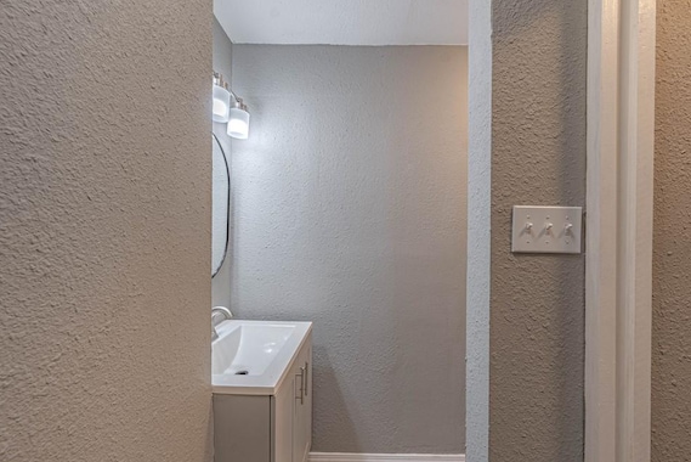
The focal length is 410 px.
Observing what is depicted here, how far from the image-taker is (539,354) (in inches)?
37.9

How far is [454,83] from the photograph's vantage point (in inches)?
95.6

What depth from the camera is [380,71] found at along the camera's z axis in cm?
245

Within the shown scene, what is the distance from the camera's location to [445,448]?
240 cm

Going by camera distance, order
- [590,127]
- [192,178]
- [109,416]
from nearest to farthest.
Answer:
[109,416] < [590,127] < [192,178]

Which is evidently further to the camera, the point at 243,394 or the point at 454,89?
the point at 454,89

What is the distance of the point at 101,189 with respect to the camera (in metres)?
0.73

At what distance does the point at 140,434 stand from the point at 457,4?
7.23 feet

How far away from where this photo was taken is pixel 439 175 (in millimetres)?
2419

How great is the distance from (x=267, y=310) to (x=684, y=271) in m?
2.00

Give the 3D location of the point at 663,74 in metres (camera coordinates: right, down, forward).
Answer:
(0.74, -0.36, 0.93)

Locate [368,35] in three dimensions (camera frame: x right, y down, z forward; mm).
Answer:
(135, -1120, 2364)

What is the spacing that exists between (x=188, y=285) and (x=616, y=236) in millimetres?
1048

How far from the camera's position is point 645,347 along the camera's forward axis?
0.87 m

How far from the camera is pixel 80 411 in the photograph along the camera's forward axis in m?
0.68

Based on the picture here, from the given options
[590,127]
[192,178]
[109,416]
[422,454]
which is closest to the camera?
[109,416]

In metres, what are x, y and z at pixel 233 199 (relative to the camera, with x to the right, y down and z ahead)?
(-0.66, -0.18, 2.46)

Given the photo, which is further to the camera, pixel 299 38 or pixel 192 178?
pixel 299 38

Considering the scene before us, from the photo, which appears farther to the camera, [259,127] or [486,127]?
[259,127]

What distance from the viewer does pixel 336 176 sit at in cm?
244

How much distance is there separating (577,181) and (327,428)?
80.2 inches

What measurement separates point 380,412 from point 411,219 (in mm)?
1158

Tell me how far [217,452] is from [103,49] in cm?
114
